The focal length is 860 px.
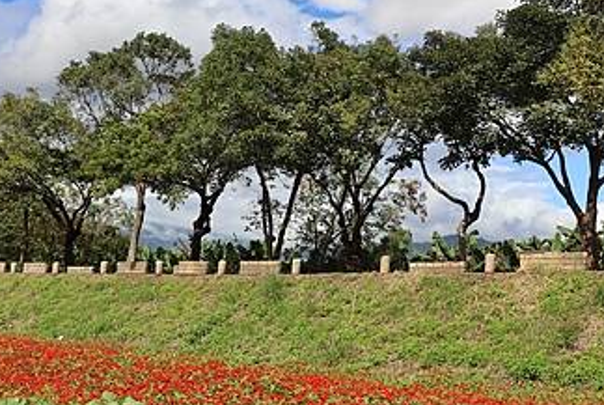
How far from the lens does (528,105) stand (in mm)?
33094

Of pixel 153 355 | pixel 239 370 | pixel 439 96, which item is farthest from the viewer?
pixel 439 96

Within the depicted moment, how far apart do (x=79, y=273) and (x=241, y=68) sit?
41.3 feet

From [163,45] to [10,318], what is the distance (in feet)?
55.6

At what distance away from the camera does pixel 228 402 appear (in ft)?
43.5

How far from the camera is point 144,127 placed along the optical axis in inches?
1676

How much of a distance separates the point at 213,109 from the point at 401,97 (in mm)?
8928

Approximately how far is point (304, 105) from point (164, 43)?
12.1 metres

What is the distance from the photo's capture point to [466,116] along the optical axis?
3446cm

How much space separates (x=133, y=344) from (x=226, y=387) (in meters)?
13.7

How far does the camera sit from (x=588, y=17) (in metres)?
30.3

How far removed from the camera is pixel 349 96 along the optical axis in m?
37.0

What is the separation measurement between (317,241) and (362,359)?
22.0 m

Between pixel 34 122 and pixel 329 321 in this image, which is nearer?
pixel 329 321

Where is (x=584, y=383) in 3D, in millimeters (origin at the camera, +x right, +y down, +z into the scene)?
(6109, 3901, 18961)

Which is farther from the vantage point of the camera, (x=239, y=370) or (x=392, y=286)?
(x=392, y=286)

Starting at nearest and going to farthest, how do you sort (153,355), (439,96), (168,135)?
(153,355) → (439,96) → (168,135)

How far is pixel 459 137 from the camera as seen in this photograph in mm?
35340

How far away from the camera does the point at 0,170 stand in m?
47.6

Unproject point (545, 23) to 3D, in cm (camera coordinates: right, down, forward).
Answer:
(919, -676, 3238)

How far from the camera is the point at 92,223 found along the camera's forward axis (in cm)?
6265

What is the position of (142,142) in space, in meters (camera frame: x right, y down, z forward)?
(-7.89, -2.96, 42.49)

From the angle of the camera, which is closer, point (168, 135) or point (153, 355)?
point (153, 355)
